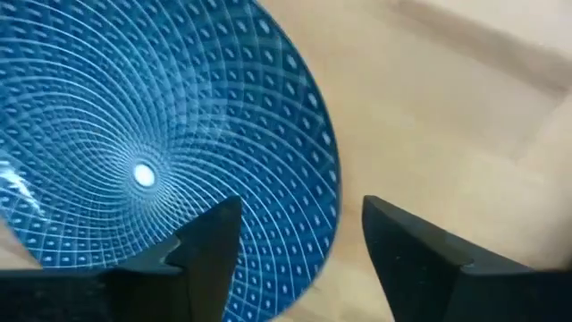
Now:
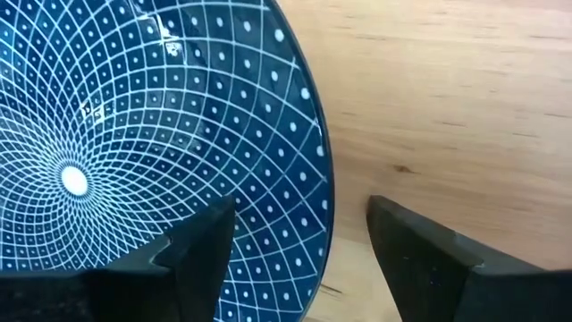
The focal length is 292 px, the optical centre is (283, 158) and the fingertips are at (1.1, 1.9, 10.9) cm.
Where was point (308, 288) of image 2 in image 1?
[302, 286]
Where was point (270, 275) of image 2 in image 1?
[275, 270]
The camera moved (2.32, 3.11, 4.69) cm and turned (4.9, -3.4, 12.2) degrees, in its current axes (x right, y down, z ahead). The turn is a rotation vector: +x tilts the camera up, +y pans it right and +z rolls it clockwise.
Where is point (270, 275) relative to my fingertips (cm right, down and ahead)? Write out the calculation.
Match in image 1: (275, 270)
Lens distortion: small
With the camera's turn undone = (275, 270) rotated by (-4.9, 3.4, -12.2) degrees = (320, 297)
Parallax in x = 320 - 270 = 50 px
Pixels from centre = 320 - 283 = 37 px
Depth = (focal length * move right - pixels from centre * move ahead) / parallax = (292 * 2.32 - 37 * 4.69) / 50 = (677.44 - 173.53) / 50 = 503.91 / 50 = 10.1 cm
Right of the camera = (x - centre x) * depth / focal length = (270 - 283) * 10.1 / 292 = -0.4 cm
Down from the camera = (y - centre y) * depth / focal length = (275 - 158) * 10.1 / 292 = 4.0 cm
Offset = (right, down, depth) - fingertips = (-0.4, 4.0, 10.1) - (1.1, 1.9, 10.9) = (-1.5, 2.1, -0.8) cm
Between the fingers? maybe
